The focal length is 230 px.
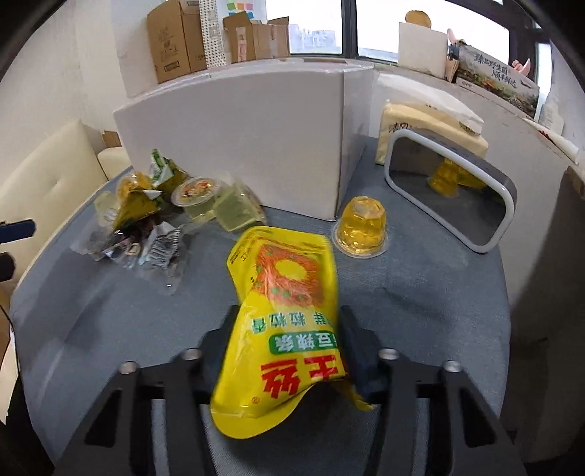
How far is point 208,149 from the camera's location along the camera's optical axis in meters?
0.174

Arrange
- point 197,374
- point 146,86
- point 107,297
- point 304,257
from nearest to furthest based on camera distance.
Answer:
point 197,374 < point 304,257 < point 107,297 < point 146,86

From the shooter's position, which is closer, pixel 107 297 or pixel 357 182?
pixel 107 297

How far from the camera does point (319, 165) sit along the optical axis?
0.149 meters

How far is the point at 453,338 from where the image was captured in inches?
4.35

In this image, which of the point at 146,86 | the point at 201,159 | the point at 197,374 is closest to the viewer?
the point at 197,374

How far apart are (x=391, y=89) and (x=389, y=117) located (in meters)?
0.035

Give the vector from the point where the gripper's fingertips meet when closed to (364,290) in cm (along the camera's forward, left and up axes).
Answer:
(1.2, -4.9, 1.2)

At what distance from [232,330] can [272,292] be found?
0.024m

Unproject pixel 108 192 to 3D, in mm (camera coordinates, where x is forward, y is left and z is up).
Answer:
(210, 230, 76)

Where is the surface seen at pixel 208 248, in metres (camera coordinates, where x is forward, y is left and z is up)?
(0.173, 0.064, 0.004)

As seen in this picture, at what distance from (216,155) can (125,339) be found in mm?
166

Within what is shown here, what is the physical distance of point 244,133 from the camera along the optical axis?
0.150 m

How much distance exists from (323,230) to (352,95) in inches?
4.27

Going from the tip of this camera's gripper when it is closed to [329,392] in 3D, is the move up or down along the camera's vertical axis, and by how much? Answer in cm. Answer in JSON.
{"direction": "down", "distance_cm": 3.7}

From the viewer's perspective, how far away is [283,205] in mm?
193

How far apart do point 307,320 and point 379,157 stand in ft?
0.753

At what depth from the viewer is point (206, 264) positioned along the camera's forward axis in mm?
162

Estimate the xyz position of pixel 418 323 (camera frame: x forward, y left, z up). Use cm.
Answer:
(12.1, -8.3, -4.5)

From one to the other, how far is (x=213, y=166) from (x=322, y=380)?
18.8 cm

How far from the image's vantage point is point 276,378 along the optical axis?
7.4 cm

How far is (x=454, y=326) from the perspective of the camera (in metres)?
0.115

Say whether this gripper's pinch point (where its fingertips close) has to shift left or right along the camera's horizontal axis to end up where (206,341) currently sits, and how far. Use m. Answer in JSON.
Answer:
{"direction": "left", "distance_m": 0.035}

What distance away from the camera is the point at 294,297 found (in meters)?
0.100

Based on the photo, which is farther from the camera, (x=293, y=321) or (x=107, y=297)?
(x=107, y=297)

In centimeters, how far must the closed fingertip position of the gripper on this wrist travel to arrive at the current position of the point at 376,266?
7.1

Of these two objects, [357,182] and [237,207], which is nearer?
[237,207]
